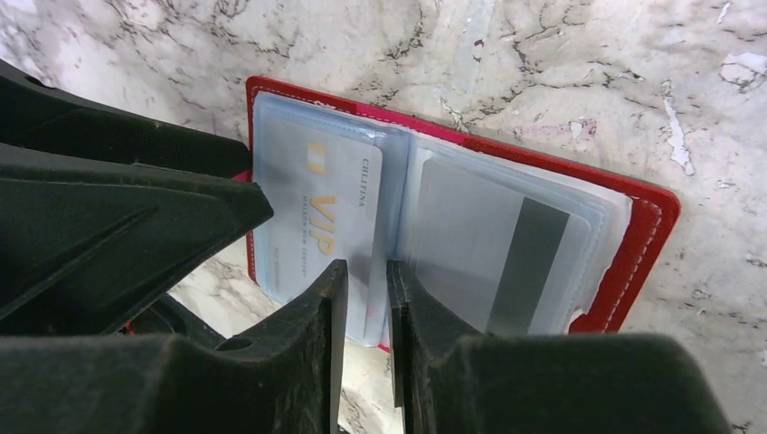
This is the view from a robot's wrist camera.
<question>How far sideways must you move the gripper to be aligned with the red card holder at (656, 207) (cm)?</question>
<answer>7.7 to the right</answer>
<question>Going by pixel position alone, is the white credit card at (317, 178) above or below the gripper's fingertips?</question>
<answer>above</answer>
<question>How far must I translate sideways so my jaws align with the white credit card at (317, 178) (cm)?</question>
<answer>1.9 to the left</answer>
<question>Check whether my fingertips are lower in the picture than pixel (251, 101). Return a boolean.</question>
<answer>true</answer>
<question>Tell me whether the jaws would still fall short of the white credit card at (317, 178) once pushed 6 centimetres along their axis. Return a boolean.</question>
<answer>false</answer>
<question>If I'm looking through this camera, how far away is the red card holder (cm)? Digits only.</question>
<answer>10.1</answer>
